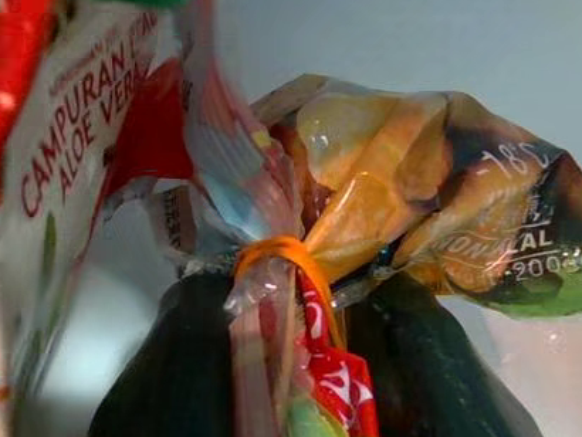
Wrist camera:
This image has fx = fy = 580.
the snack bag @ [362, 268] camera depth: 8.2 cm
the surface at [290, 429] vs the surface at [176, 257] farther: the surface at [176, 257]
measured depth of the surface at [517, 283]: 8.7 cm
